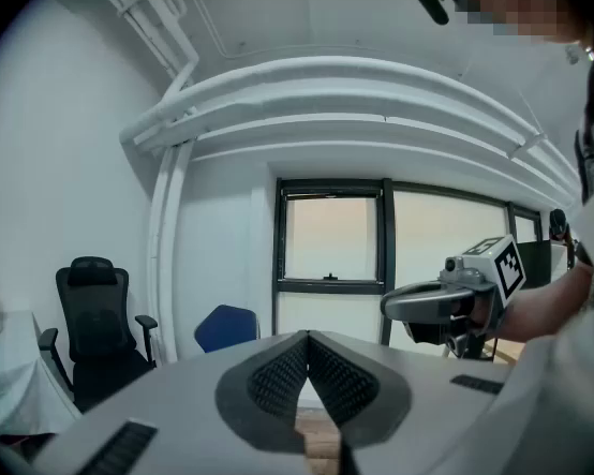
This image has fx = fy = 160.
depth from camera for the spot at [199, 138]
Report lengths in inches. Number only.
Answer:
44.1
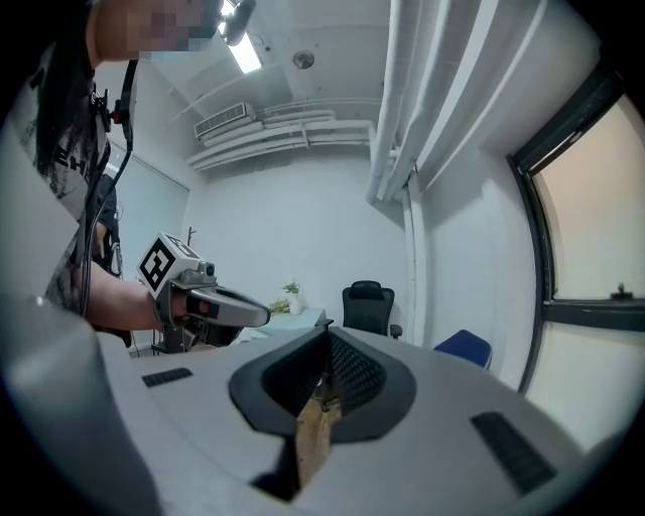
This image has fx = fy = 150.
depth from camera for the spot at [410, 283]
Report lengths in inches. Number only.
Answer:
46.4
